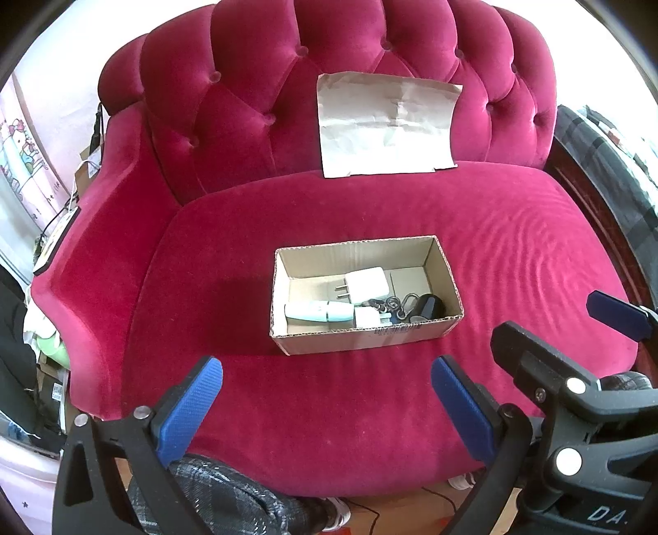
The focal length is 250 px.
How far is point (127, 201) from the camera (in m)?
0.452
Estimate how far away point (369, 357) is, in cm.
31.7
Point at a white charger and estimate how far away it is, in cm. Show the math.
Position in the image: (366, 284)
Edges: (336, 291), (387, 281)
Size in pixels = √((387 − 336)² + (291 − 281)²) = 52 px
True size ≈ 7.6 cm
Depth = focal length × true size ÷ size in pixels = 250 × 7.6 ÷ 52 = 36.5 cm
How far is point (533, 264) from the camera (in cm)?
36.4
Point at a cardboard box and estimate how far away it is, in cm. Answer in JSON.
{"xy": [366, 340], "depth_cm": 29.2}
